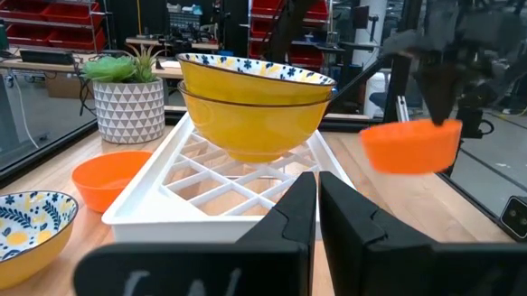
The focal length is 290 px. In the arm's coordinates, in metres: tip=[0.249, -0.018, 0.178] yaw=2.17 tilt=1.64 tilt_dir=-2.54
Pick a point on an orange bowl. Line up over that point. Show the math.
Orange bowl: pixel (103, 174)
Where the gripper would land: below the image
Offset right in the image ≈ -0.278 m
Offset up in the image ≈ 0.297 m
Image right, in the arm's axes = (cos(yaw), sin(yaw)) = (cos(2.17), sin(2.17)) = (-0.564, 0.826)
Image up, in the arm's axes = (-sin(yaw), cos(yaw)) = (-0.826, -0.564)
Move = offset right × image right + offset up × image up = -0.278 × (-0.564, 0.826) + 0.297 × (-0.826, -0.564) = (-0.089, -0.397) m
New position = tip + move = (0.249, -0.018) + (-0.089, -0.397) = (0.160, -0.415) m
Length of the move = √((-0.089)² + (-0.397)²) = 0.407 m
Lined up already (within 0.02 m)? 0.407 ≥ 0.02, so no
